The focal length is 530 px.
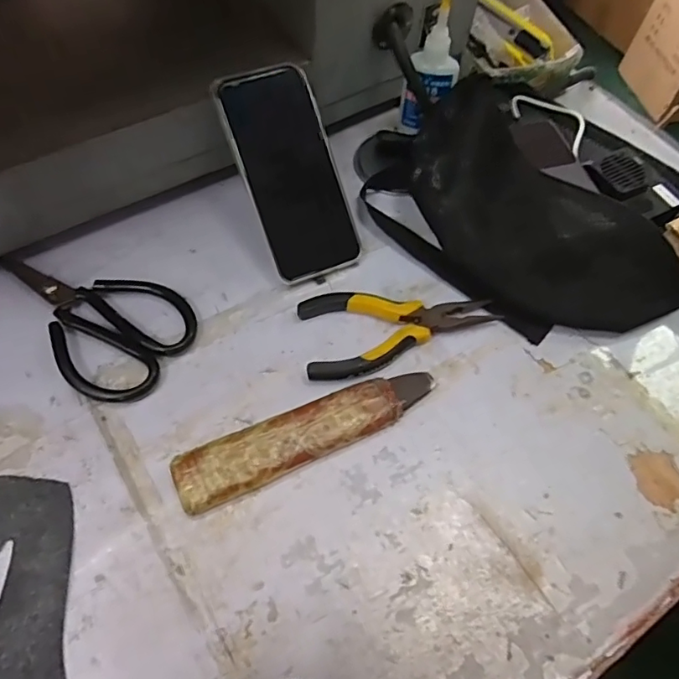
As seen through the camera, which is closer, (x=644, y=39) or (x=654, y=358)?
(x=654, y=358)

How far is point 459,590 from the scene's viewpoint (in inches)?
13.18

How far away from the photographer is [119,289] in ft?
1.419

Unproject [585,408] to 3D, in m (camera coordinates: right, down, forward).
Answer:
(0.186, 0.052, 0.403)

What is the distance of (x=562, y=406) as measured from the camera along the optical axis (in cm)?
40.0

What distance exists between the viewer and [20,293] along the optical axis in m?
0.428

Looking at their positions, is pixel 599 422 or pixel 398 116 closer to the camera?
pixel 599 422

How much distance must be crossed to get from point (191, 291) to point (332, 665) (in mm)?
288

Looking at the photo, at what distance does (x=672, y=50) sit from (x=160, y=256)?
2.059m

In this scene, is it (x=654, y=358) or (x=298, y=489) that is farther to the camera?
(x=654, y=358)

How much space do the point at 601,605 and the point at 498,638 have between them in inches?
2.78

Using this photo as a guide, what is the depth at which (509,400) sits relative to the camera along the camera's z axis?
15.80 inches

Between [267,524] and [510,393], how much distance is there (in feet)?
0.662

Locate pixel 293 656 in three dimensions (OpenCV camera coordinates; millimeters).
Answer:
(-27, 186, 313)

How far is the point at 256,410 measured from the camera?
0.389 metres

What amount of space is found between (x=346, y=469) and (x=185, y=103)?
0.297 metres

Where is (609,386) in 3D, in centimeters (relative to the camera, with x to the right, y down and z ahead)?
(20.9, 3.7, 41.2)

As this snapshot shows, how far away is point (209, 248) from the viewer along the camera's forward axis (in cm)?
46.0

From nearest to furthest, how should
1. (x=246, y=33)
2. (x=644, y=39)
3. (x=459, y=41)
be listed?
(x=246, y=33), (x=459, y=41), (x=644, y=39)

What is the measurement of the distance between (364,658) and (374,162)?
0.410 metres

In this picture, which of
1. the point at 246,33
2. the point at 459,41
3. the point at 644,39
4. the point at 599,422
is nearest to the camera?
the point at 599,422

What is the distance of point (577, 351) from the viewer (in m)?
0.424

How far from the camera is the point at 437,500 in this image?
14.27 inches
